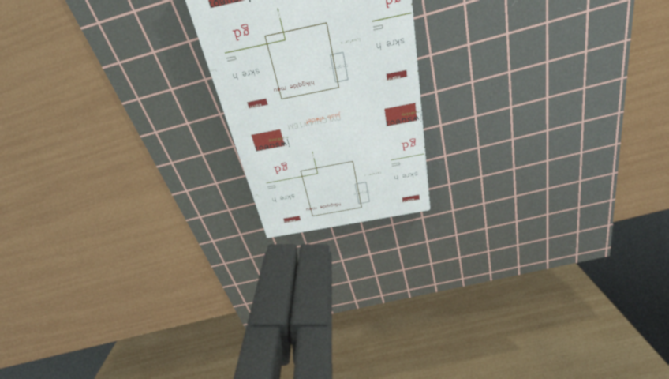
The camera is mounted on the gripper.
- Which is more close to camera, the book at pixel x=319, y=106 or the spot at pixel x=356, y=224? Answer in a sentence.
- Comparing how far the book at pixel x=319, y=106 and the spot at pixel x=356, y=224 are from the camera, the nearer is the book at pixel x=319, y=106.
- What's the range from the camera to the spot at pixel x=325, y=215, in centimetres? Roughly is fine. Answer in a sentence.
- The depth of the spot at pixel x=325, y=215 is 34 centimetres.
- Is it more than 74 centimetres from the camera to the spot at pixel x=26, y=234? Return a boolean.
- false
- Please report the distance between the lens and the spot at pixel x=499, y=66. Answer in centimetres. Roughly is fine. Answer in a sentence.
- Along the camera's viewing axis, the spot at pixel x=499, y=66 is 30 centimetres out.
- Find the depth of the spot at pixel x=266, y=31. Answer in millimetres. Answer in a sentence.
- From where the picture was taken, the spot at pixel x=266, y=31 is about 264 millimetres away.
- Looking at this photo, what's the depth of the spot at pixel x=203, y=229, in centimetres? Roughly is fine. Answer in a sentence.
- From where the picture was taken, the spot at pixel x=203, y=229 is about 37 centimetres away.
